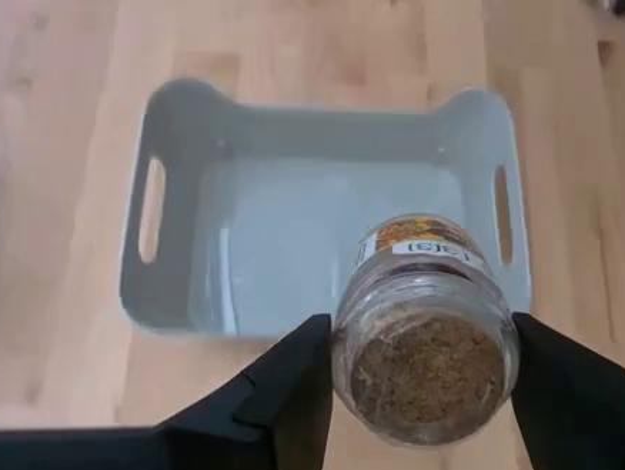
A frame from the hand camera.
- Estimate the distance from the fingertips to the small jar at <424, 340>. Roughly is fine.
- 2cm.
